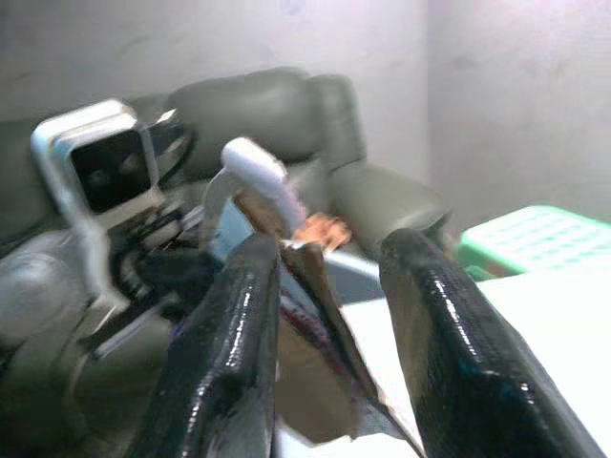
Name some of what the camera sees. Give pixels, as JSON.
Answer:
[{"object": "trash", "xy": [306, 316]}]

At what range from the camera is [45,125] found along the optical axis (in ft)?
0.59

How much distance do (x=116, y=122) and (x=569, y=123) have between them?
1098 mm

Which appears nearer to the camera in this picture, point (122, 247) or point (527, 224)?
point (122, 247)

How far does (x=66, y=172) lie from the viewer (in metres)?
0.19

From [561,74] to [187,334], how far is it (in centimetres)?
118.9

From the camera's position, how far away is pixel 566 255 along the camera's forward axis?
78.2cm

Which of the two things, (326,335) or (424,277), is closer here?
(424,277)

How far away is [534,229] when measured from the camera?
870 millimetres

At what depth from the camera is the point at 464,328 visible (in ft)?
0.20

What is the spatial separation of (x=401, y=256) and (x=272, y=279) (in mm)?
29

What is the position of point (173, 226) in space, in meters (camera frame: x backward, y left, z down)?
(-0.237, 0.081, 0.002)

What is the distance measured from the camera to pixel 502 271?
0.80 m

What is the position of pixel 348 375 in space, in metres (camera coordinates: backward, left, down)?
(-0.127, -0.015, 0.050)

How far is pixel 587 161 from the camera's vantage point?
0.93 metres

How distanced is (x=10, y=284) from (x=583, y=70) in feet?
3.76

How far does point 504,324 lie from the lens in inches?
2.48

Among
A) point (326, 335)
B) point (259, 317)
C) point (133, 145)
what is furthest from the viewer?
point (133, 145)
